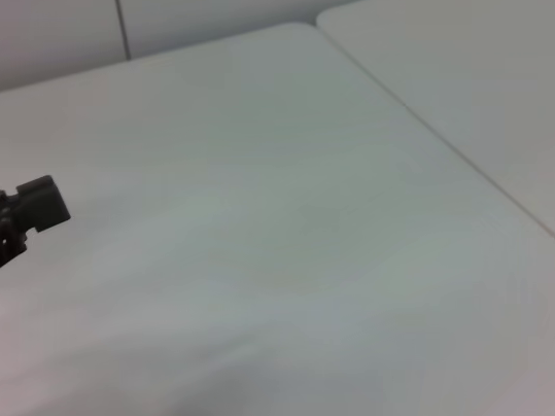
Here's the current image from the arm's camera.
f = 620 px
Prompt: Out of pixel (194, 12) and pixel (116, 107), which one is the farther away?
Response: Pixel (194, 12) is further away.

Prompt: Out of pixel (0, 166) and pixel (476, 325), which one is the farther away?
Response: Pixel (0, 166) is further away.

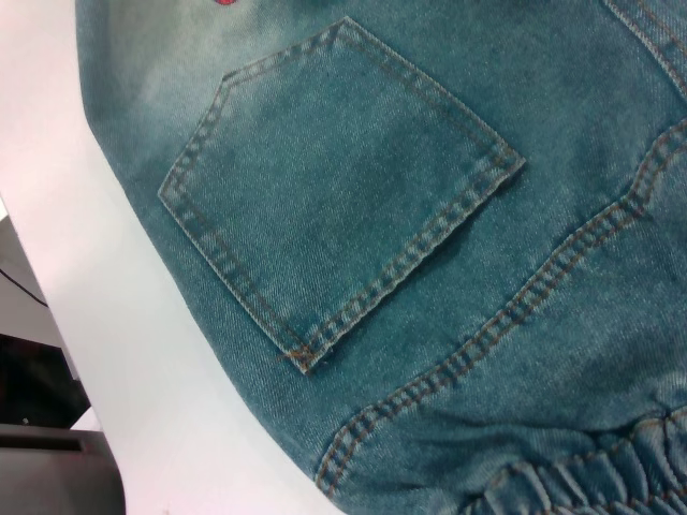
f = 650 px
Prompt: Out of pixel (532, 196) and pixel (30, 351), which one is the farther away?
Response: Pixel (30, 351) is further away.

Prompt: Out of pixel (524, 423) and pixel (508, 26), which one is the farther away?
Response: Pixel (508, 26) is further away.

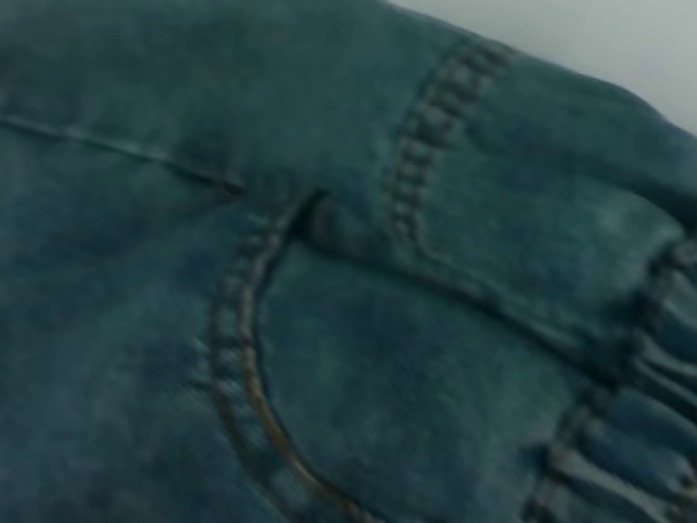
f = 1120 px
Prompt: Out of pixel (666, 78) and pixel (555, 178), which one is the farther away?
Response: Pixel (666, 78) is further away.

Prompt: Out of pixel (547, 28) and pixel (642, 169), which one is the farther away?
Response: Pixel (547, 28) is further away.

